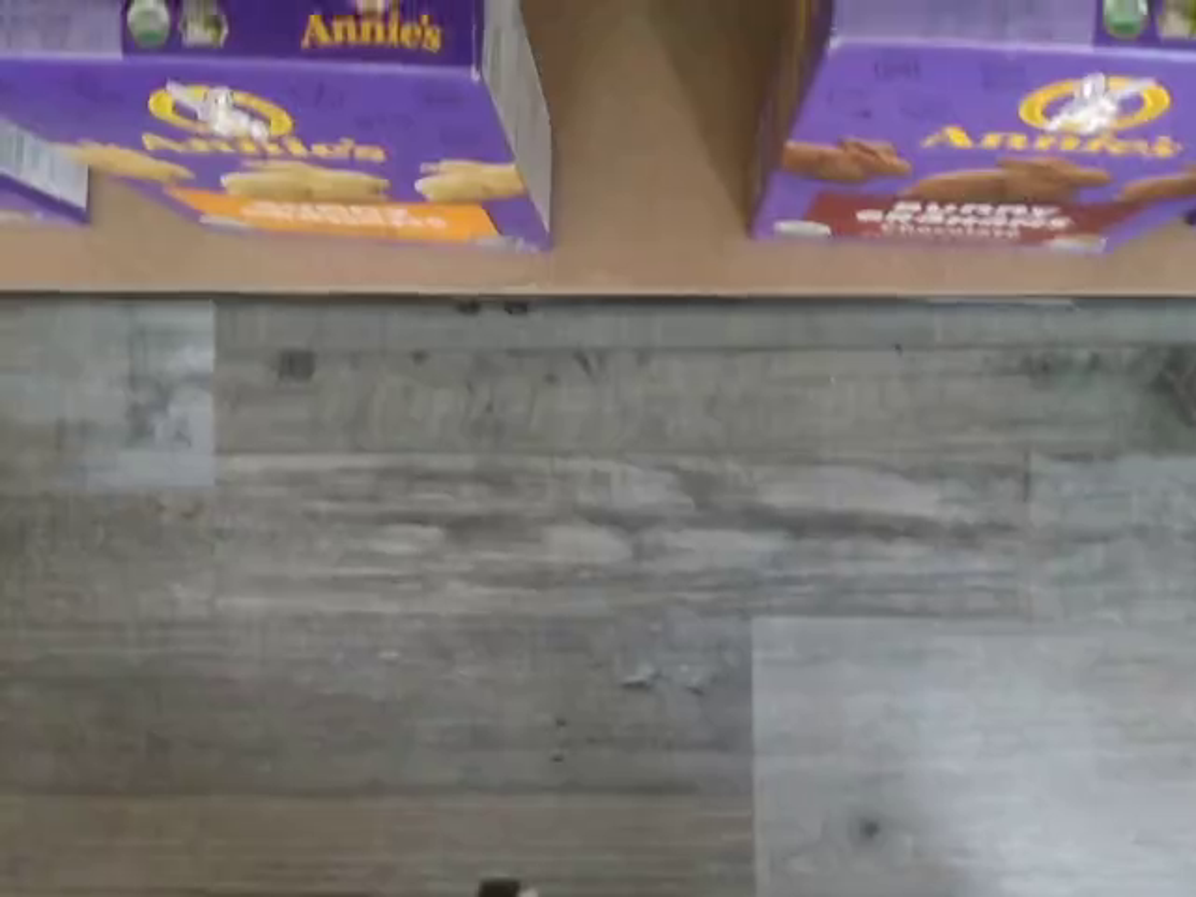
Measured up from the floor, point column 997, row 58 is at 26.3 cm.
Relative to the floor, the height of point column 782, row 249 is 6.8 cm.
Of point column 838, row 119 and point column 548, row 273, point column 548, row 273 is lower.
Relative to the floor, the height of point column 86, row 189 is 7.4 cm.
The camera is 51.7 cm above the floor.
